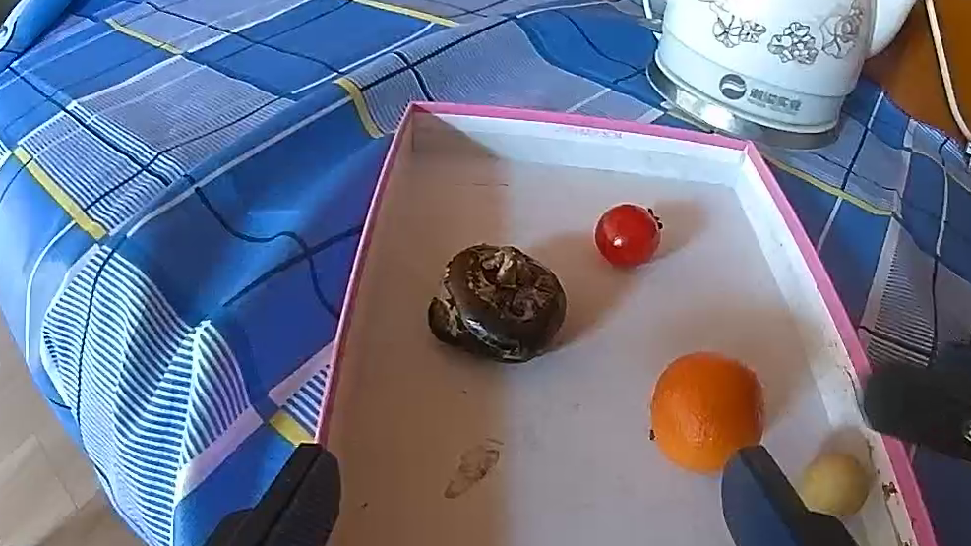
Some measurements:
### In image coordinates where y increases downward, which object has the smaller y value: the kettle or the cherry tomato at (x=632, y=229)?
the kettle

### Suppose the kettle moved straight down the image without any sideways drift. Would it end up in the left half of the frame?
no

### If you swept your gaze across the photo from one side edge to the other, which edge, right or left, should you start from to reach the kettle as early as possible?
right

### On which side should I place a label so it stays clear of the cherry tomato at (x=632, y=229), right or left?
left

